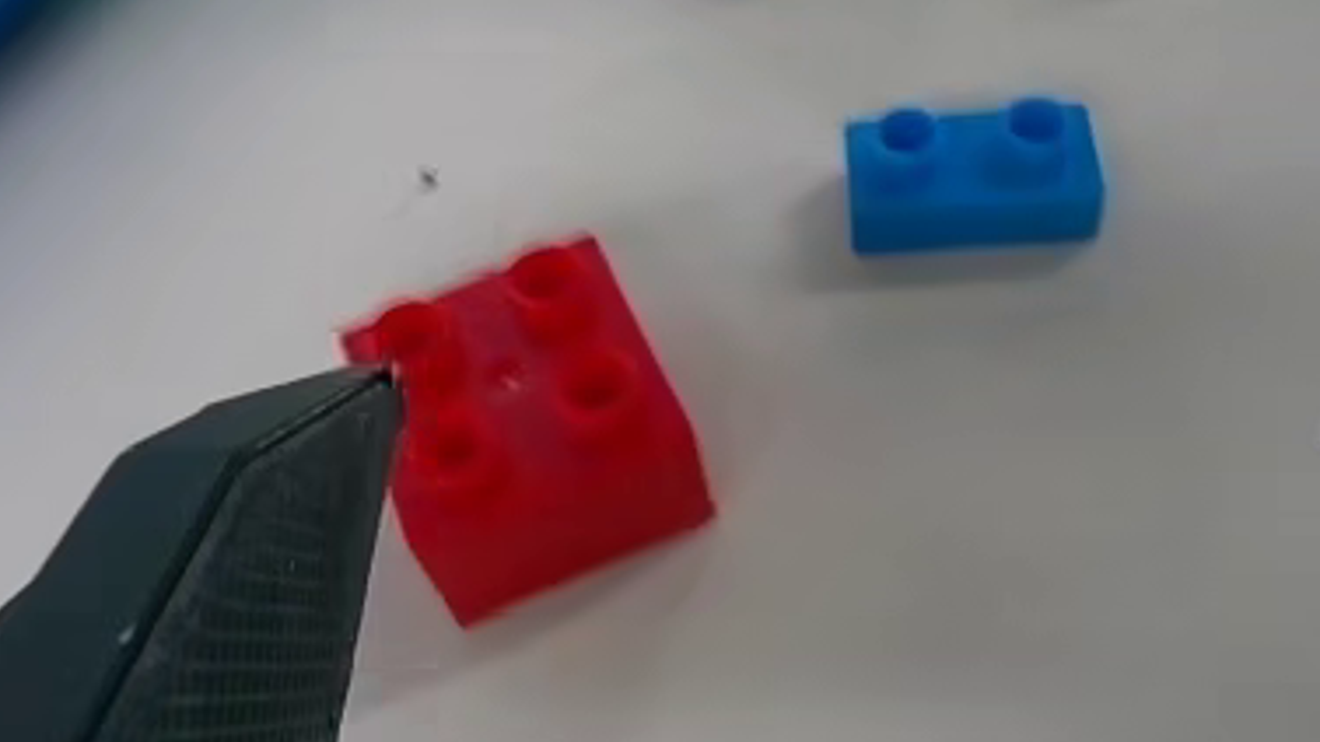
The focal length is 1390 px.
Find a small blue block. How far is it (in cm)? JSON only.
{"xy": [971, 173], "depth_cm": 17.0}
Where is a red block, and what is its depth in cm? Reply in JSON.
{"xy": [530, 425], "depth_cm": 14.7}
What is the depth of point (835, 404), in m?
0.160
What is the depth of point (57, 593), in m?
0.067
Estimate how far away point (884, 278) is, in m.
0.171
